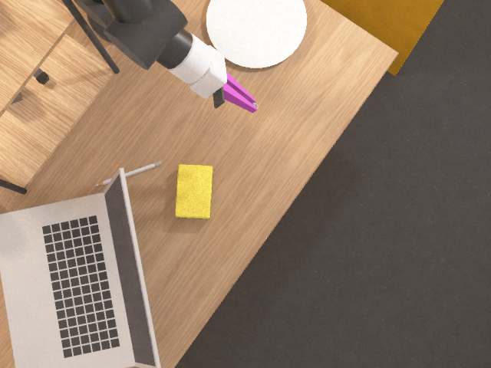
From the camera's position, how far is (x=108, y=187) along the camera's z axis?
53.09 inches

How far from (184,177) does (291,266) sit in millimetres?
711

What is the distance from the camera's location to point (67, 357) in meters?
1.371

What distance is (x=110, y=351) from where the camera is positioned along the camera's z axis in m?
1.371

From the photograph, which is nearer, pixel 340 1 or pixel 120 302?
pixel 120 302

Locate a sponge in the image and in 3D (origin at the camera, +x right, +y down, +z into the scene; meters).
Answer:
(194, 192), at (-0.101, 0.016, 1.392)

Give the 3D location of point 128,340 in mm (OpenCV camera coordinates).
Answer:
(-229, 307, 1372)

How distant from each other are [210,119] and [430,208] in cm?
86.4

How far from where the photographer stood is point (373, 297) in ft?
6.543

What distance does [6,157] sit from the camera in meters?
1.429

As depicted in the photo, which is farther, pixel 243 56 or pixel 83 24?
pixel 243 56

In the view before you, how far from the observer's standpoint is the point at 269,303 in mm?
2000

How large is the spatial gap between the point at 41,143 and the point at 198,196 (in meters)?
0.344

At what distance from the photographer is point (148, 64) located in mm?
1104

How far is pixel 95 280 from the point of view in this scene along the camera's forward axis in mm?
1389

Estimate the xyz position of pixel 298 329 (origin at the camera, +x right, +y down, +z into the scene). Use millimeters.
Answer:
(151, 412, 1988)

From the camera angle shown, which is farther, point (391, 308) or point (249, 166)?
point (391, 308)

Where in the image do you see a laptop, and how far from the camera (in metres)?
[77,284], 1.389 metres

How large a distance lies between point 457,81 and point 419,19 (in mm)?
468
